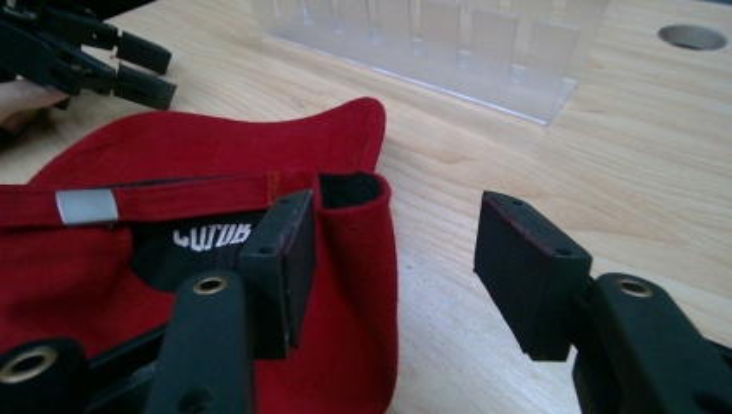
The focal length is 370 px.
**Roughly how far is point (482, 128) from point (342, 119) in the actual scene? Roughly is fine.**
About 0.10 metres

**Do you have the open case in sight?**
No

**does point (420, 118) sit closer to the lens than point (425, 268) does**
No

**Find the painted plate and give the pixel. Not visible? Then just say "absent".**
absent

**Point to a rack, then give the depth in m. Not visible? Then just say "absent".**
(449, 43), 0.26 metres

